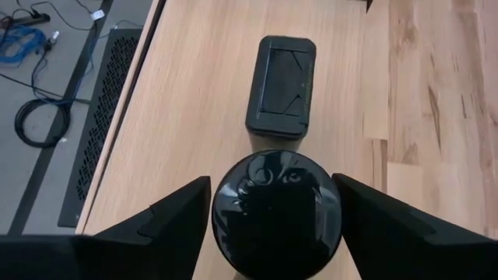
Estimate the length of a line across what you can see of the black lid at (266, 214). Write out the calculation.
True span ≈ 4.4 cm
Opposite edges: (212, 214), (340, 214)
Apparent span = 340 − 212 = 128 px
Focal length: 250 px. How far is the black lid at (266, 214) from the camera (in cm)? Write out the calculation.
Depth = focal length × true span / apparent span = 250 × 4.4 / 128 = 8.6 cm
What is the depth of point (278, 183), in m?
0.087
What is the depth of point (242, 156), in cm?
20.2
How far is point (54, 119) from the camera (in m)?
1.363
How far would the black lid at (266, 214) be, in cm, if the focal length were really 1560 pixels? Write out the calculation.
Depth = focal length × true span / apparent span = 1560 × 4.4 / 128 = 53.6 cm
